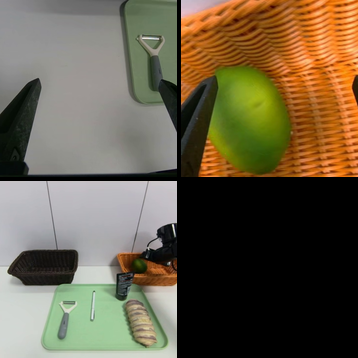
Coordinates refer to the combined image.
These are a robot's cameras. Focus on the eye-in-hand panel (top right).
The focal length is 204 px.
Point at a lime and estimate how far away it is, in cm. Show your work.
Position in the image: (249, 117)
Opposite edges: (245, 171), (256, 69)
Apparent size = sqrt((256 - 245)^2 + (171 - 69)^2) = 103 px
True size: about 8.1 cm
Distance from the camera = focal length * true size / apparent size = 204 * 8.1 / 103 = 16.0 cm
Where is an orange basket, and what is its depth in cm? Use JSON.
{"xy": [346, 55], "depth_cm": 17.5}
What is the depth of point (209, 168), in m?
0.204
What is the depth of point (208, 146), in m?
0.208
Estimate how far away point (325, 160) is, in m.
0.178
